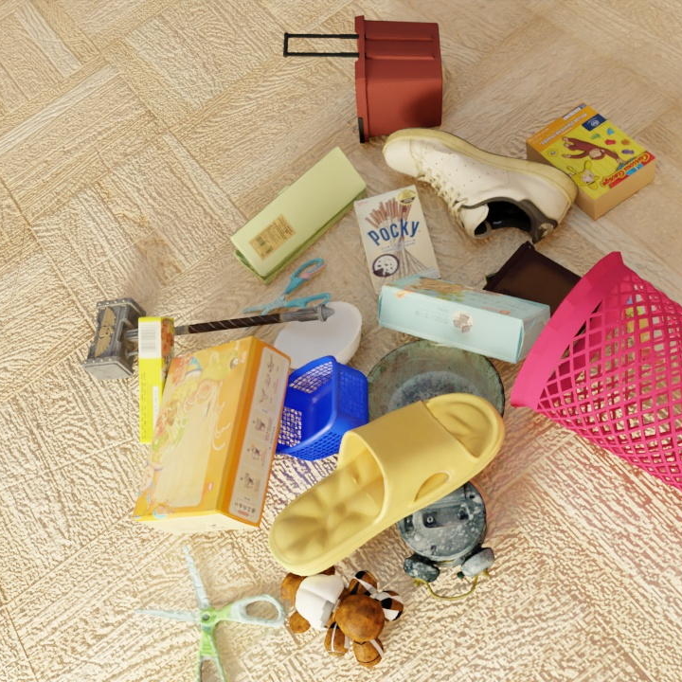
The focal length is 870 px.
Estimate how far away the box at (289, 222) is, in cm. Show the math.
Edges: (243, 263), (354, 167)
Physical size parallel to the image plane ≈ 18.8 cm
Apparent size = sqrt((354 - 243)^2 + (263 - 167)^2) = 147 px
Distance = focal length * physical size / apparent size = 870 * 18.8 / 147 = 111.3 cm
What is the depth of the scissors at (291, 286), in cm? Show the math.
Edges: (242, 311), (329, 294)
Physical size parallel to the image plane ≈ 10.9 cm
Apparent size = sqrt((329 - 242)^2 + (311 - 294)^2) = 89 px
Distance = focal length * physical size / apparent size = 870 * 10.9 / 89 = 106.6 cm
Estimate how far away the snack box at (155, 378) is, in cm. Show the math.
Edges: (156, 317), (150, 443)
Physical size parallel to the image plane ≈ 14.7 cm
Apparent size = sqrt((156 - 150)^2 + (443 - 317)^2) = 126 px
Distance = focal length * physical size / apparent size = 870 * 14.7 / 126 = 101.5 cm
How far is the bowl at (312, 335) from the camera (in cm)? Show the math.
Edges: (273, 342), (360, 342)
Physical size parallel to the image plane ≈ 10.1 cm
Apparent size = 360 - 273 = 87 px
Distance = focal length * physical size / apparent size = 870 * 10.1 / 87 = 101.0 cm
